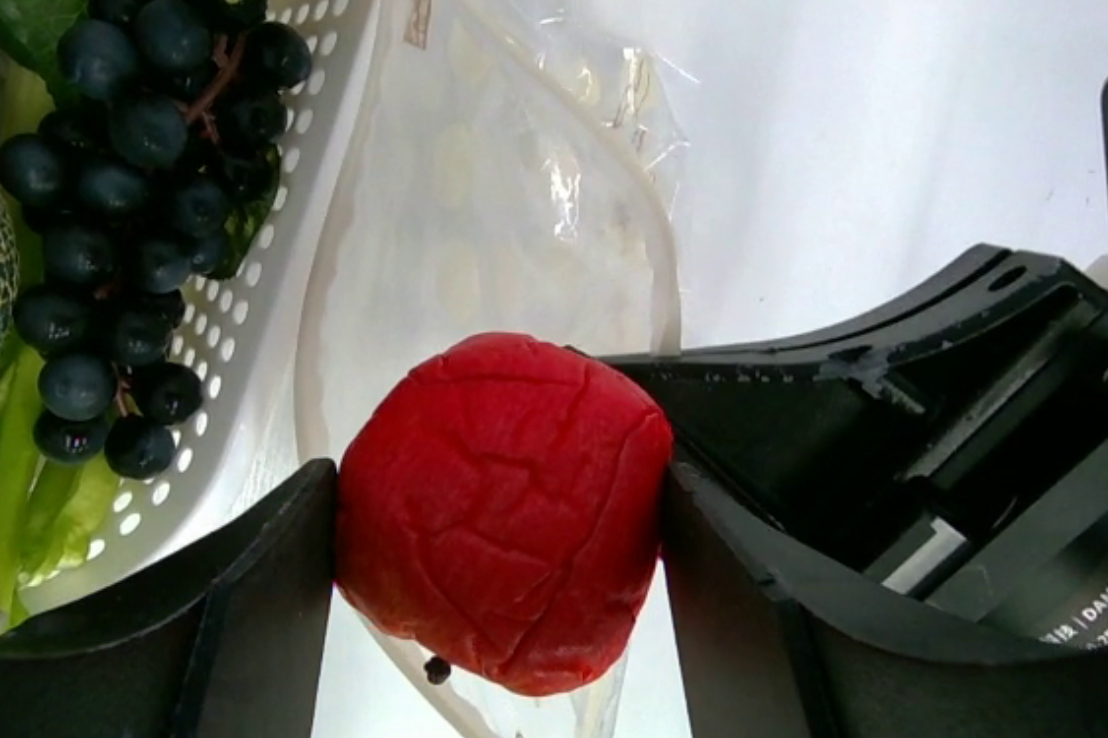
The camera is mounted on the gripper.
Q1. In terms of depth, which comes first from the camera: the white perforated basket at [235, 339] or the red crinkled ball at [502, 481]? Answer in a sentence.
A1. Between the white perforated basket at [235, 339] and the red crinkled ball at [502, 481], the one more in the foreground is the red crinkled ball.

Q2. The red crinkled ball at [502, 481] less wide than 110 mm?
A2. Yes.

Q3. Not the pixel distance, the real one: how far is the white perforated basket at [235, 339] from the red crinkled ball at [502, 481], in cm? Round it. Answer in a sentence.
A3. A string stretched from the white perforated basket at [235, 339] to the red crinkled ball at [502, 481] would measure 13 cm.

